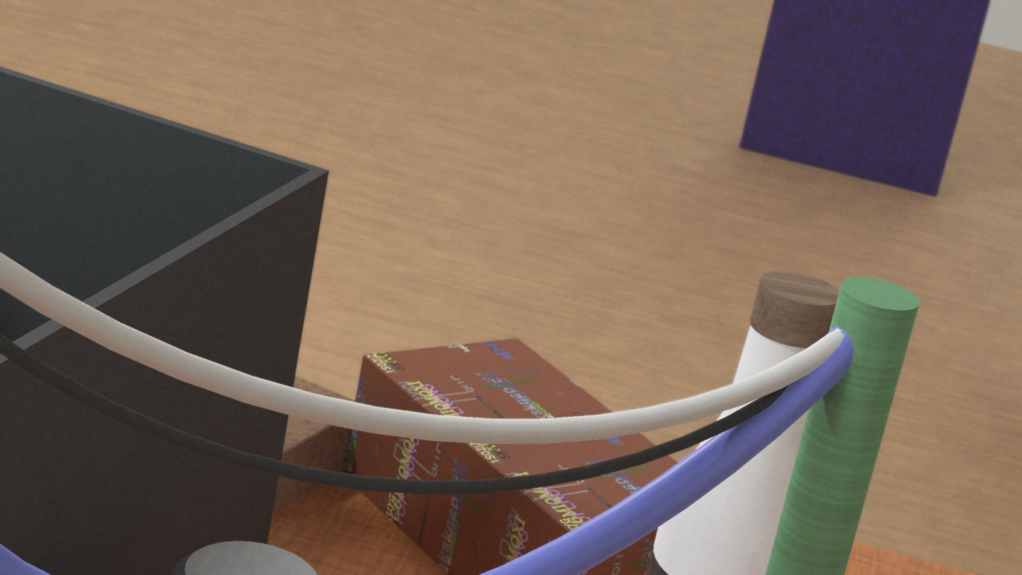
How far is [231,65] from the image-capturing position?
164.52 inches

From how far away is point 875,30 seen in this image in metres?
4.15

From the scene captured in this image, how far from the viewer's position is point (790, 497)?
622 millimetres

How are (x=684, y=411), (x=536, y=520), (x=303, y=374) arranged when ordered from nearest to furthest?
(x=684, y=411)
(x=536, y=520)
(x=303, y=374)

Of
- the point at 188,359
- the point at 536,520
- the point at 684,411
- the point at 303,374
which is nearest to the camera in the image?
the point at 188,359

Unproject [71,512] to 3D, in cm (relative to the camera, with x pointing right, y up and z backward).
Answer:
(-14.6, -7.4, -76.0)

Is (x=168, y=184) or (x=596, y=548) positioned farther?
(x=168, y=184)

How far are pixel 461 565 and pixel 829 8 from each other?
3225 mm

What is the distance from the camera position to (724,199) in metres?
4.00

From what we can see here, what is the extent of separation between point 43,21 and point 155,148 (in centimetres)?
341.1

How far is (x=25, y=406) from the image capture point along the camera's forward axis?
70.5cm

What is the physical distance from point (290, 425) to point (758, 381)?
53.5 centimetres

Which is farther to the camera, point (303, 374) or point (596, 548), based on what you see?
point (303, 374)

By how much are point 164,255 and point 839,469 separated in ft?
0.89

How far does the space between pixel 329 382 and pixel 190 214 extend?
7.001 ft

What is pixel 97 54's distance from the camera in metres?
4.09

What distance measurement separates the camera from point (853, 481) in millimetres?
612

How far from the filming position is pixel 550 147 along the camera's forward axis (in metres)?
4.09

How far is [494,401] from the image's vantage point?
1084mm

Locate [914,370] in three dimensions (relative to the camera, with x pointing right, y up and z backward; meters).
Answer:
(0.606, -0.124, -3.446)

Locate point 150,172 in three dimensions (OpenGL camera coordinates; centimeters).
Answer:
(-14.3, 4.6, -90.8)

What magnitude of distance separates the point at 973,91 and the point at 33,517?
4.41 meters
